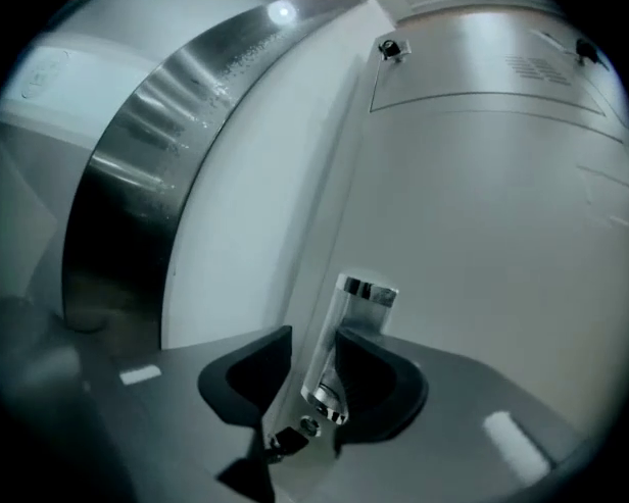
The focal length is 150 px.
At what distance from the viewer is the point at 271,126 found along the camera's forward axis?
148 millimetres

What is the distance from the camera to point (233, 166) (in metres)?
0.135

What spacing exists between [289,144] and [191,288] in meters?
0.196

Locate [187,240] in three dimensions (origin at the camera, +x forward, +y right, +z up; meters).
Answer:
(0.119, -0.118, 0.010)

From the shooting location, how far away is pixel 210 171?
4.79 inches

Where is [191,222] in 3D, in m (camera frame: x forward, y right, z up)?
(0.119, -0.114, 0.026)

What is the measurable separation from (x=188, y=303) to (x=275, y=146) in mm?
196

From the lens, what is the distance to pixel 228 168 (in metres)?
0.132

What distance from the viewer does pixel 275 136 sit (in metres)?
0.155

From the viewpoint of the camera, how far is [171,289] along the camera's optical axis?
0.111m

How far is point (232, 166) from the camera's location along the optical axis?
5.28 inches

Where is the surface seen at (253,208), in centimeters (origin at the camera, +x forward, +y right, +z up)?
(15.6, -6.6, 4.6)

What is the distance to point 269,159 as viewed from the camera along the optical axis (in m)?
0.157

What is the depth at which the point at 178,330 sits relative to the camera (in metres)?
0.117
